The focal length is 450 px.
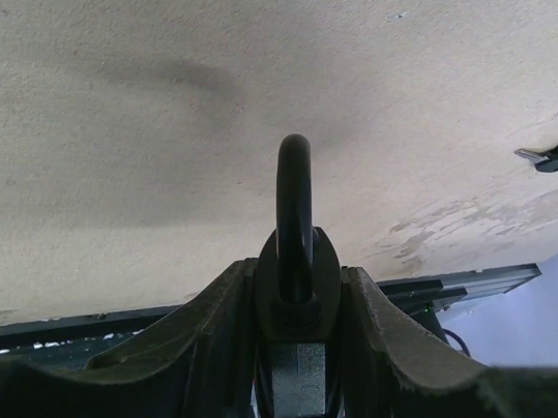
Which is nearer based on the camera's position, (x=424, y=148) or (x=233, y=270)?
(x=233, y=270)

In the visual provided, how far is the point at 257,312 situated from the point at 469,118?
6.05 inches

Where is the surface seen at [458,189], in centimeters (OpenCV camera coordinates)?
(11.9, -1.3, 28.3)

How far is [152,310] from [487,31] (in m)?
0.255

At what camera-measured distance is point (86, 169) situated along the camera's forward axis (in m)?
0.162

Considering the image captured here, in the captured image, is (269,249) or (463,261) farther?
(463,261)

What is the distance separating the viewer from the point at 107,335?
0.302 meters

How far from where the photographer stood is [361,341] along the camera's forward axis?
80 mm

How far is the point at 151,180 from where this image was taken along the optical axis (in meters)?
0.179

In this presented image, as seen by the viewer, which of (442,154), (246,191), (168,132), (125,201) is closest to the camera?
(168,132)

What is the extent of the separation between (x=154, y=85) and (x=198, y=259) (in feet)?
0.444

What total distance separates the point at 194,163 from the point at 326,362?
97mm

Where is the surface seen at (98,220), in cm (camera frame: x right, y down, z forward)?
(-7.4, 0.5, 19.3)

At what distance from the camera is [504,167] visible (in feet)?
0.903

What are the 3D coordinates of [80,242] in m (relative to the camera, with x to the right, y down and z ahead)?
(-0.086, 0.015, 0.204)

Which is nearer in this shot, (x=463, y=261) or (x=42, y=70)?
(x=42, y=70)

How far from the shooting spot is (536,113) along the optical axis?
22.3 cm

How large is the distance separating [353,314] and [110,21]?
0.307ft

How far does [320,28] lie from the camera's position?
0.135m

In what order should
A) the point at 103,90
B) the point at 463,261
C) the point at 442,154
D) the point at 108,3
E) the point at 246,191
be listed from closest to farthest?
the point at 108,3, the point at 103,90, the point at 246,191, the point at 442,154, the point at 463,261

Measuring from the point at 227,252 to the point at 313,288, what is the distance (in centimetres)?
15.2

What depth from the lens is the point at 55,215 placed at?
181 millimetres

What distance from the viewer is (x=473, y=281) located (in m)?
0.571
